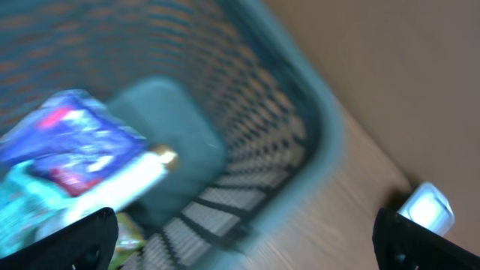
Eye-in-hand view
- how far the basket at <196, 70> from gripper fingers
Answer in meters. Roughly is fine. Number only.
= 0.34
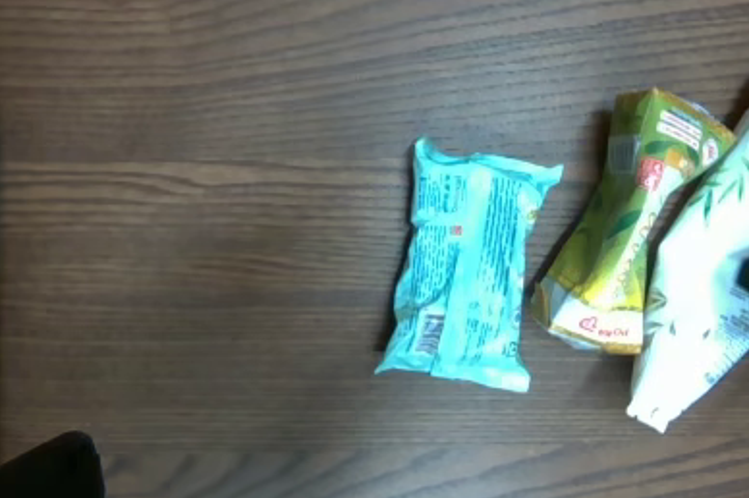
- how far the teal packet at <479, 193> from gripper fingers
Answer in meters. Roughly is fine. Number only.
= 0.24
